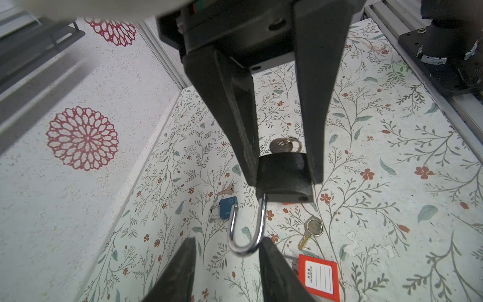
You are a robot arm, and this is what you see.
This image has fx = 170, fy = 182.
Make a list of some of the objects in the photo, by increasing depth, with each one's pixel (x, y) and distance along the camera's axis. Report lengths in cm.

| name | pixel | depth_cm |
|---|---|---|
| brass key | [313, 226] | 26.0 |
| blue padlock | [225, 205] | 33.5 |

